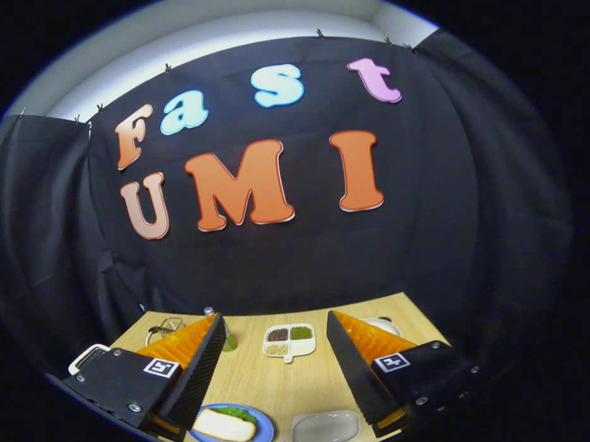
Between the surface at [277, 275] and the white divided dish near [290, 341], the lens is nearest to the white divided dish near [290, 341].
The estimated distance from the surface at [383, 197] to the wooden table near [274, 381] is 66.8 centimetres.
The camera is separated from the surface at [277, 255] by 68.5 centimetres.
